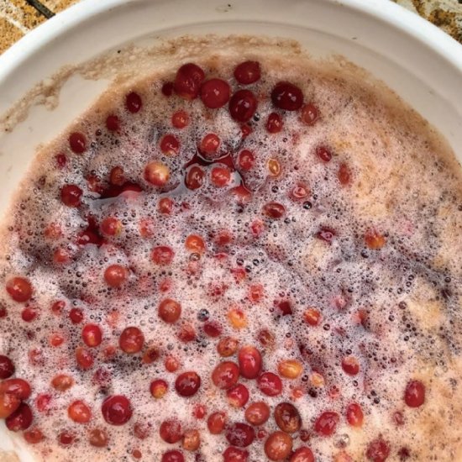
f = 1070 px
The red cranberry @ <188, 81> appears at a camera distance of 20 inches.
